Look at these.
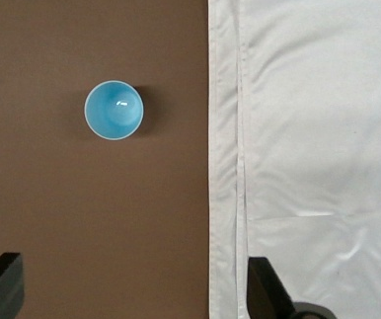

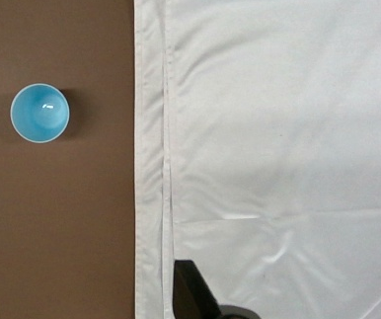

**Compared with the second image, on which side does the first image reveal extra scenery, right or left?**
Left

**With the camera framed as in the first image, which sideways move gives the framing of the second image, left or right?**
Right

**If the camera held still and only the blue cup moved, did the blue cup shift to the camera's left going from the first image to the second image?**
Yes

